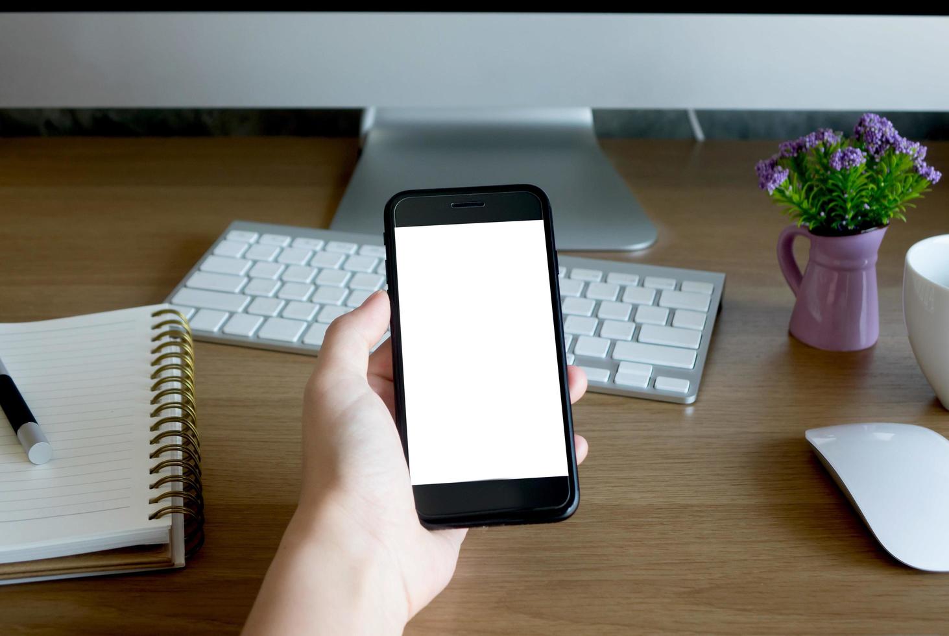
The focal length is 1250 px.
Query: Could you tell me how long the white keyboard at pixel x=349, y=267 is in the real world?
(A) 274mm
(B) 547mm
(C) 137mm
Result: (A)
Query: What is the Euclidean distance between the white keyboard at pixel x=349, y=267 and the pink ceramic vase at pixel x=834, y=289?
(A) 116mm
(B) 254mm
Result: (B)
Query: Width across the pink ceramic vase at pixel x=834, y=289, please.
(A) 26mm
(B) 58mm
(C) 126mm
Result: (B)
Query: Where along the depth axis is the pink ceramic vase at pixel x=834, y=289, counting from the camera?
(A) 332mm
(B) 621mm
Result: (B)
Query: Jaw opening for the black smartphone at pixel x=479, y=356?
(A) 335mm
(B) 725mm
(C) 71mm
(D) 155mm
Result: (C)
